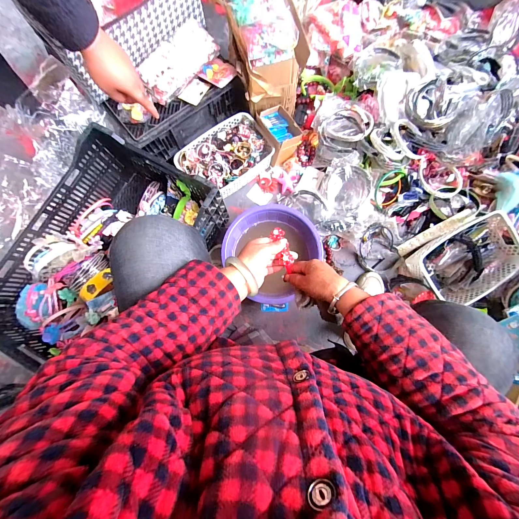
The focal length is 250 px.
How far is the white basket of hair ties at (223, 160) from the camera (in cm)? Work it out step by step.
Edges: (178, 169), (253, 118)
Real span ≈ 30.0 cm
Span in pixels = √((253 − 178)² + (169 − 118)²) = 91 px
Distance from the camera = focal length × real span / span in pixels = 250 × 30.0 / 91 = 82.4 cm
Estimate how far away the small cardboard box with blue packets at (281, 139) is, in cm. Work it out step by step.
Edges: (268, 108), (286, 162)
Real span ≈ 18.6 cm
Span in pixels = √((286 − 268)² + (162 − 108)²) = 57 px
Distance from the camera = focal length × real span / span in pixels = 250 × 18.6 / 57 = 81.6 cm
